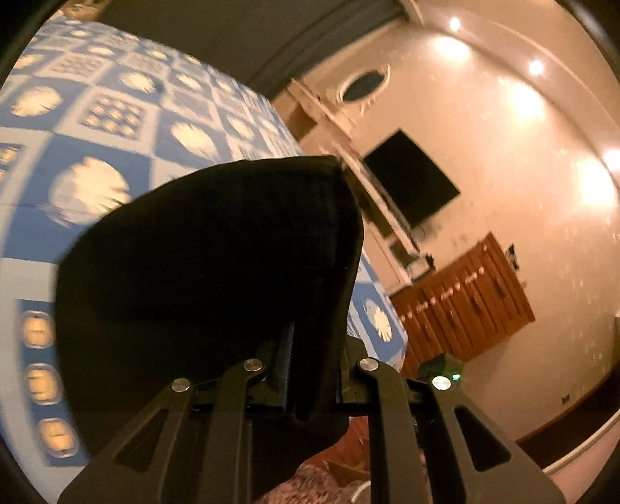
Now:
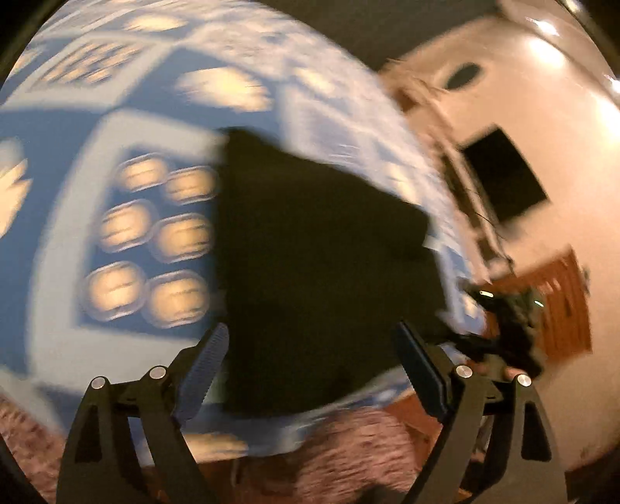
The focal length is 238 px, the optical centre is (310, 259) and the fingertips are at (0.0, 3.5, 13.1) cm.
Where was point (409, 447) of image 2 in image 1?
[332, 492]
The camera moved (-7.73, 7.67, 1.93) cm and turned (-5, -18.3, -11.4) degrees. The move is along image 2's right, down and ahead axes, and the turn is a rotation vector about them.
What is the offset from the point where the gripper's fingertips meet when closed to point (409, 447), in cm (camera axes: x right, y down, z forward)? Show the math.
Match in image 1: (332, 492)
Lens distortion: too large to triangulate
Estimated depth ≈ 20.1 cm
Right of the camera ≈ 12.0 cm
Down from the camera ≈ 22.9 cm
From the fingertips = (right, down, depth) - fingertips = (12.0, 22.9, 20.1) - (0.0, 3.5, 13.1) = (12.0, 19.4, 7.0) cm
Between the fingers? no
